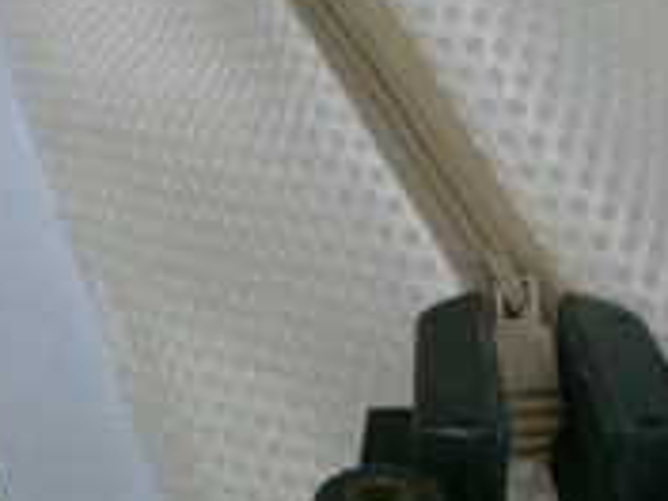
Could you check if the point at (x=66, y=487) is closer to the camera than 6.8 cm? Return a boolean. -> False
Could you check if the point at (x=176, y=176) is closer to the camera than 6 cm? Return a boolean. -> False
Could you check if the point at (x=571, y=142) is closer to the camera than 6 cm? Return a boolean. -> False
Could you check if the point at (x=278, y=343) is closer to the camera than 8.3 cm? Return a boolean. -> False
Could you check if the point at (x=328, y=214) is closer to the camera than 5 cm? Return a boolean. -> False
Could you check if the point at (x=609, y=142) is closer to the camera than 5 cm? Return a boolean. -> False
